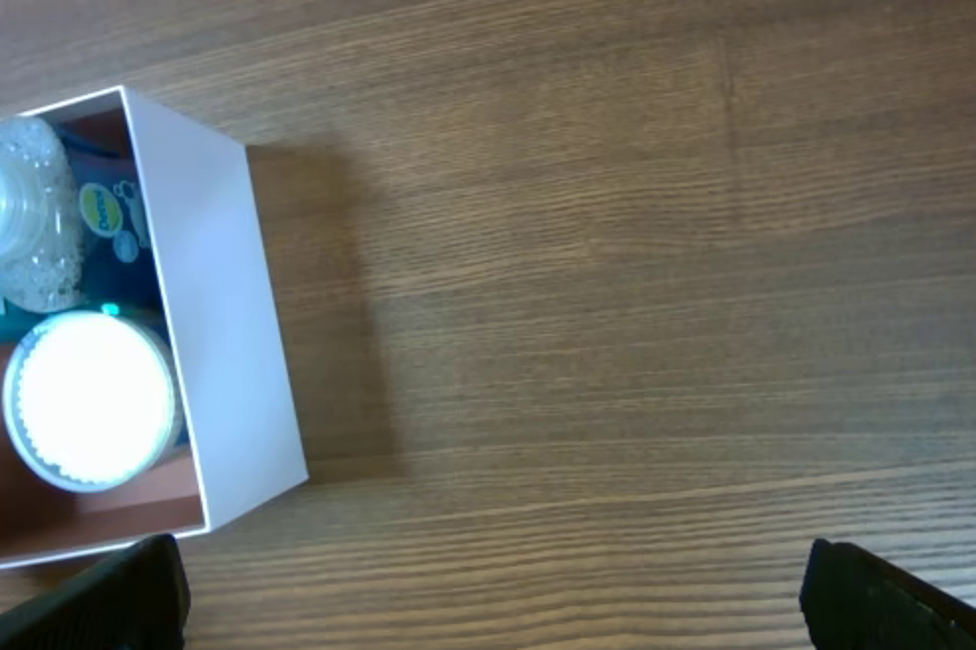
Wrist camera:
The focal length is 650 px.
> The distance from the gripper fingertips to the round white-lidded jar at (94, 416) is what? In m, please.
0.265 metres in a straight line.
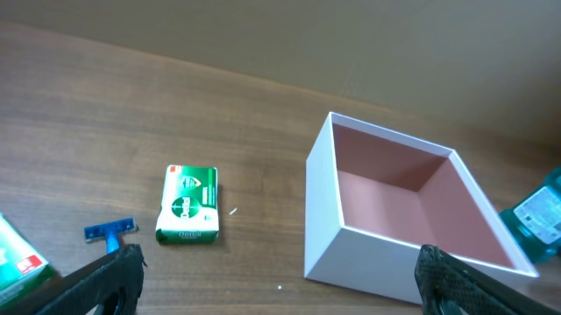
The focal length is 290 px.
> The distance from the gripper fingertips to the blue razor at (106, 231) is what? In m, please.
0.226 metres in a straight line.
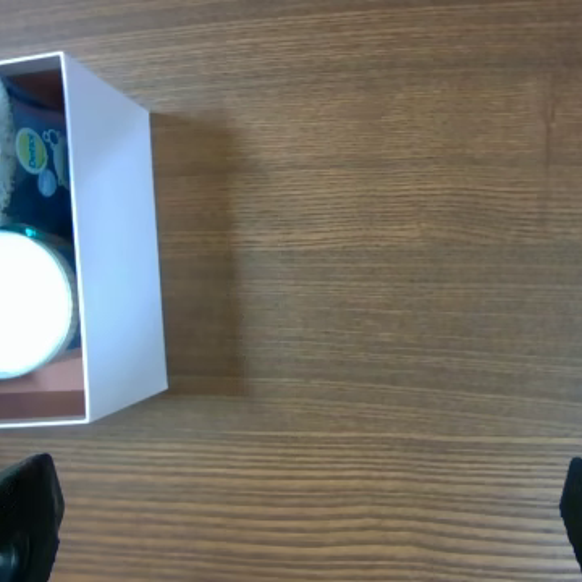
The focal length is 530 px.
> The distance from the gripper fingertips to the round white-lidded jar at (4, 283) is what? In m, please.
0.259 metres in a straight line.
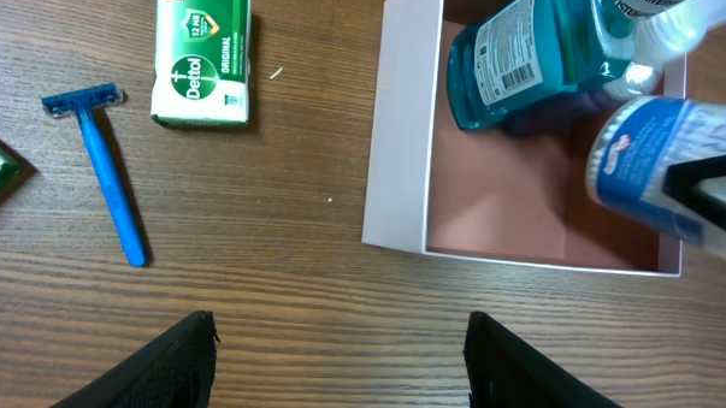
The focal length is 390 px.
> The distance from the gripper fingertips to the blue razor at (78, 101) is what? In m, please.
0.225 metres in a straight line.
